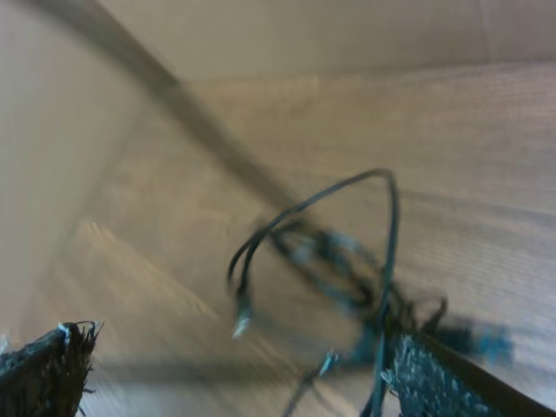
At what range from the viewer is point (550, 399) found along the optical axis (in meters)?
0.27

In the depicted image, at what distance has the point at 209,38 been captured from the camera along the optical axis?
25.37 inches

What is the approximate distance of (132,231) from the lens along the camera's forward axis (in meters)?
0.68

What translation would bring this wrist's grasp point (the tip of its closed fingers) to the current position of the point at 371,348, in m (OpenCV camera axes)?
(0.092, 0.092, 0.254)

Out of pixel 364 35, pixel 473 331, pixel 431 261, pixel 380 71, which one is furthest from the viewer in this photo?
pixel 380 71

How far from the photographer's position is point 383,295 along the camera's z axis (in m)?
0.36

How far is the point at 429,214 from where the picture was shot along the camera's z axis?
378 millimetres

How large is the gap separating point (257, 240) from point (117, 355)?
0.916 ft

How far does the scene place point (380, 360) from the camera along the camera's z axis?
33.8cm

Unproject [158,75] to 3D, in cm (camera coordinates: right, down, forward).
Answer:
(-29.7, -32.8, 90.3)

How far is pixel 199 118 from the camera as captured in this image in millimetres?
730

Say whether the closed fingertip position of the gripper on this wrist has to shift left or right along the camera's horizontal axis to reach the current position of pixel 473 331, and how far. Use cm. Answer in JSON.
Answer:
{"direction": "right", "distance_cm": 16.3}

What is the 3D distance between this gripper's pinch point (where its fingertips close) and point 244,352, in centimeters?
35.0

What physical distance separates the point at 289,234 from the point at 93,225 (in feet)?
1.71

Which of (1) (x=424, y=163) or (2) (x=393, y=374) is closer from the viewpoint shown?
(2) (x=393, y=374)

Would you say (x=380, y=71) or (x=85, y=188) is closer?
(x=380, y=71)

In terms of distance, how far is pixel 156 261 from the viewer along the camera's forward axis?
0.59 meters

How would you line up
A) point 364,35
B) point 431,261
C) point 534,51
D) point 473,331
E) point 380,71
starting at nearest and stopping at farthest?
point 473,331, point 431,261, point 534,51, point 364,35, point 380,71

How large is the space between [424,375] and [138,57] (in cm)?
93.6

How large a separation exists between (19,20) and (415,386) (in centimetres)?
89.8

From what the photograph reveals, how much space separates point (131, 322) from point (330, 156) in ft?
1.25

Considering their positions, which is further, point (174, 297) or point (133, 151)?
point (133, 151)

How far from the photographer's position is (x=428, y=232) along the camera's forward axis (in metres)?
0.37

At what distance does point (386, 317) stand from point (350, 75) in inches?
13.46

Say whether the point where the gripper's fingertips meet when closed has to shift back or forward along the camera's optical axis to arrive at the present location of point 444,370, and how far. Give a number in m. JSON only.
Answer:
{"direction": "back", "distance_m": 0.022}

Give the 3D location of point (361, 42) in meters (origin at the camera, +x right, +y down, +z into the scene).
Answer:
(0.104, -0.209, 0.480)

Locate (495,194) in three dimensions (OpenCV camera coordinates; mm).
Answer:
(194, -13, 353)
